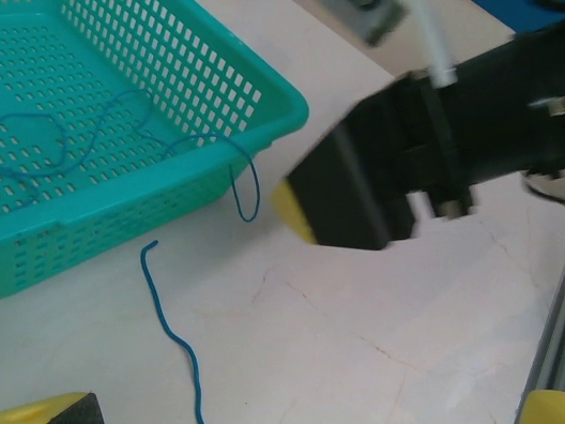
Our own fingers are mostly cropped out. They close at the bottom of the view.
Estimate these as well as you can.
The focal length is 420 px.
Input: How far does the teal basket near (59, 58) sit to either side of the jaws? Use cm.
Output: For the teal basket near (59, 58): 23.5 cm left.
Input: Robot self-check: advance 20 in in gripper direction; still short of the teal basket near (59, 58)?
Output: No.
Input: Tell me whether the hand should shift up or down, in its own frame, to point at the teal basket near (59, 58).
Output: Shift up.
